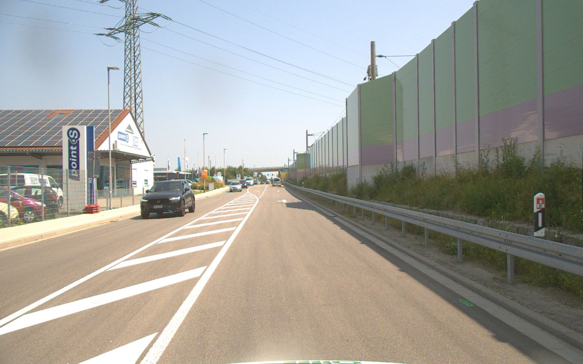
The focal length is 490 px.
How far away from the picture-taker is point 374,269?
8.65 m

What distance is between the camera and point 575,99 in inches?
424

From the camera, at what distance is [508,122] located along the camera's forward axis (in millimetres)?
13850

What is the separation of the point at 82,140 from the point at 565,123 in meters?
24.0

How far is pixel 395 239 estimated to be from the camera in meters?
12.6

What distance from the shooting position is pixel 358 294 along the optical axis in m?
6.67

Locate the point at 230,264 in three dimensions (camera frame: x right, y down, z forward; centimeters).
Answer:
(-122, 152, 914)

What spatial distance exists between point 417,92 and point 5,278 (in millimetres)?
18257

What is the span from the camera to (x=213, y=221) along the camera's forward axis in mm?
18899

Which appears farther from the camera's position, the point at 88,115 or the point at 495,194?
the point at 88,115

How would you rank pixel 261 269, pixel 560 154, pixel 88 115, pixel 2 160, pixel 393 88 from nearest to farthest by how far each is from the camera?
1. pixel 261 269
2. pixel 560 154
3. pixel 393 88
4. pixel 2 160
5. pixel 88 115

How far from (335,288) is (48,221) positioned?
16431 mm

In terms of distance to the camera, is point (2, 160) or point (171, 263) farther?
point (2, 160)

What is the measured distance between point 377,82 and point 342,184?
948 centimetres

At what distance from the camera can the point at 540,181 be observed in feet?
32.6

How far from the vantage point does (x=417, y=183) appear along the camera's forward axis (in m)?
20.5

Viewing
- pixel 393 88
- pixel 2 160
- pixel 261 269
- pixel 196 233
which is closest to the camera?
pixel 261 269

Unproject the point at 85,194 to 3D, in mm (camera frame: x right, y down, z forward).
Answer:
(-11594, 824, 26970)

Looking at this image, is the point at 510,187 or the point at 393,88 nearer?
the point at 510,187

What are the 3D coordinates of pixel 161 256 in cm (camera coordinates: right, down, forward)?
(-283, 153, 1025)

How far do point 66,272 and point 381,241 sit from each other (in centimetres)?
743

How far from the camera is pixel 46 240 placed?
47.5 feet

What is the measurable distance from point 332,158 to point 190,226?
118 ft
